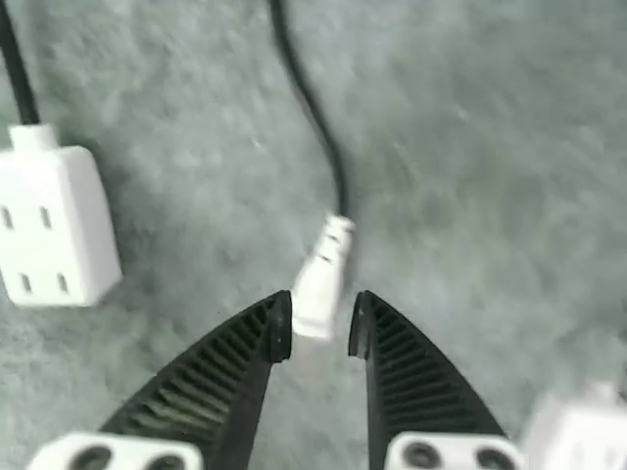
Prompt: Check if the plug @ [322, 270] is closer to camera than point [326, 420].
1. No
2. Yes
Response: 2. Yes

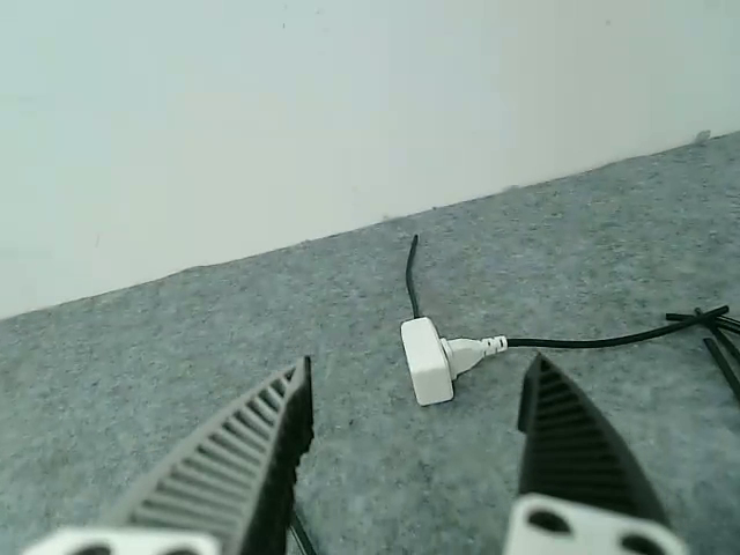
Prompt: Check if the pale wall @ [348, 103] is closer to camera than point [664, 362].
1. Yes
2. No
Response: 2. No

